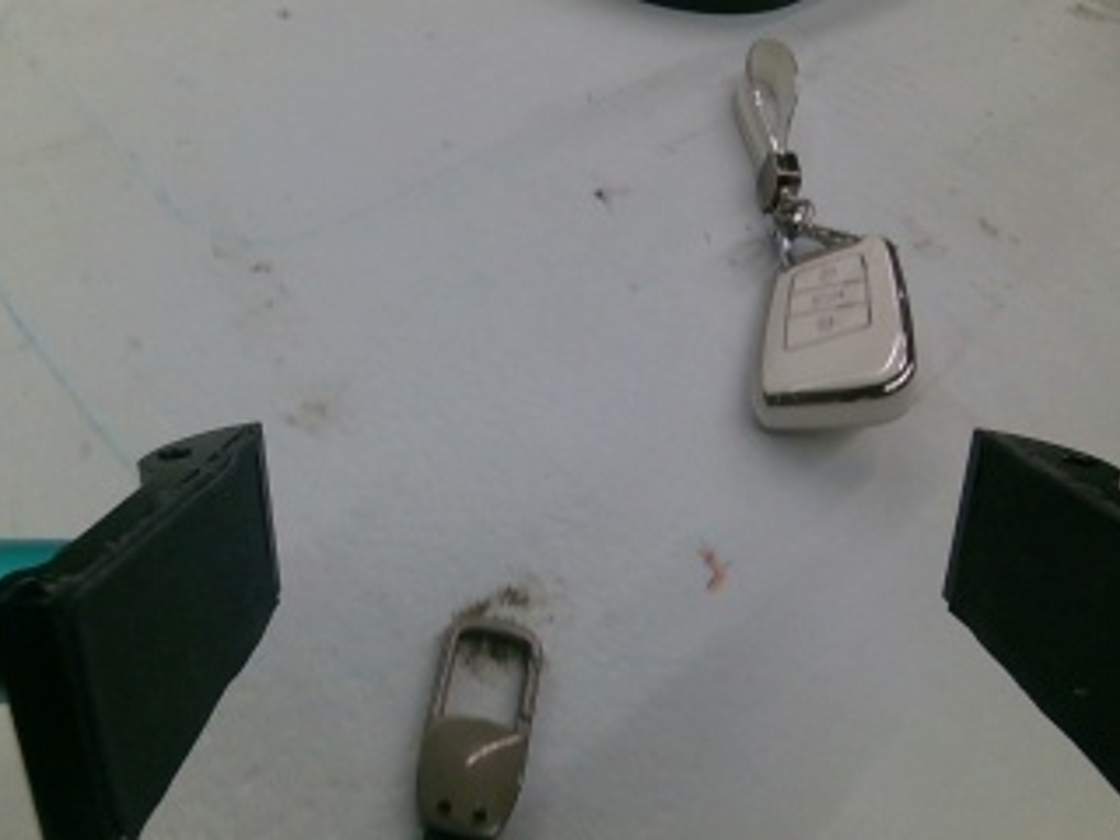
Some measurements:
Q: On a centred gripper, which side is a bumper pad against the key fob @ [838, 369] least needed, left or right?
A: left
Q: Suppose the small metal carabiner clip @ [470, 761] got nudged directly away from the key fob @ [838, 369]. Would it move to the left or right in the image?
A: left
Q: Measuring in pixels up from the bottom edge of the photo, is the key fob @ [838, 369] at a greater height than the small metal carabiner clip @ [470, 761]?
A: yes
